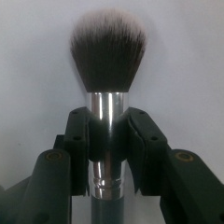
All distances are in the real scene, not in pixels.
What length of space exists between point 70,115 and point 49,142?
1.35 inches

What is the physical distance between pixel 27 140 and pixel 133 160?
0.207 ft

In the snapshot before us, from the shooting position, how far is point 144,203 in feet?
0.383

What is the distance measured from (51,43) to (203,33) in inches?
3.13

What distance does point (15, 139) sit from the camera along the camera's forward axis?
0.353 ft

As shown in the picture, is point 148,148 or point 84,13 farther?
point 84,13

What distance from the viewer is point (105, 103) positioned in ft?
0.250

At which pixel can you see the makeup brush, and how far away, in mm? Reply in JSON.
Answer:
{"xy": [107, 56], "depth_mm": 70}

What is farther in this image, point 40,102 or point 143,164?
point 40,102

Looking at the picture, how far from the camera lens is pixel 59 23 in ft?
0.341

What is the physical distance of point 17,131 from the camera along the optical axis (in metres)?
0.107

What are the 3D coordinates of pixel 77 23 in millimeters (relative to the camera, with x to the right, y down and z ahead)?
(-18, -46, 104)

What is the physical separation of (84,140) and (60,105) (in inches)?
1.81

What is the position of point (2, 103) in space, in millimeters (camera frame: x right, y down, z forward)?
(-60, -4, 105)

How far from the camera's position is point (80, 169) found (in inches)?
2.74

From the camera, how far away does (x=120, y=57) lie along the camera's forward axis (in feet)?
0.233

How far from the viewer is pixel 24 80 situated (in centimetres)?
10.5
